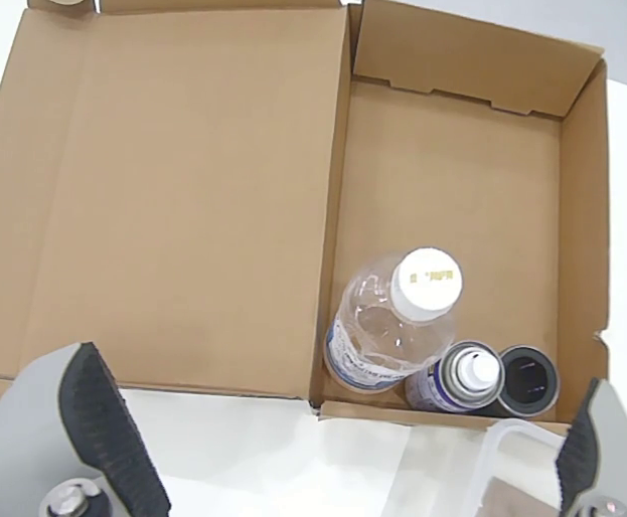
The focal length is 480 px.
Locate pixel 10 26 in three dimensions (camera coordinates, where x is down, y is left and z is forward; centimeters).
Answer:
(-19.6, 25.8, 47.0)

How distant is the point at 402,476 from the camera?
35.2 centimetres

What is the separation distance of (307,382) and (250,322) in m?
0.057

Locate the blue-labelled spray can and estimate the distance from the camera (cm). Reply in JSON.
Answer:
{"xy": [460, 376], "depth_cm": 27.9}

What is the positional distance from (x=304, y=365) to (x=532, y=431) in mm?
163

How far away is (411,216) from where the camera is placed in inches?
16.80

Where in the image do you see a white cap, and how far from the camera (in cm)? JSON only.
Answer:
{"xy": [429, 282], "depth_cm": 21.2}

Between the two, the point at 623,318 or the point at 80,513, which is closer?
the point at 80,513

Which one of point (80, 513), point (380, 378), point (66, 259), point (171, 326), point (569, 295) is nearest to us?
point (80, 513)

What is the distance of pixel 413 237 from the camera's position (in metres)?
0.420

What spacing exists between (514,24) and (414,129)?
1.393m

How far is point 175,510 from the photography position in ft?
1.109

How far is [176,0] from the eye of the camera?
1.496ft

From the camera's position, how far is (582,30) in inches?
63.32

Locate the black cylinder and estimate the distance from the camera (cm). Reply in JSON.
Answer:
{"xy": [527, 380], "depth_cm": 31.7}

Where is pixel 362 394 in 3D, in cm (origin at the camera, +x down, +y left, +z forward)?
(10.5, -3.8, 36.6)

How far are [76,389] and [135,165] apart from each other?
319 millimetres

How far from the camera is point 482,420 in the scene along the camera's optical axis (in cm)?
29.9

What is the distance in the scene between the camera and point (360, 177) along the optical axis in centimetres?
43.7
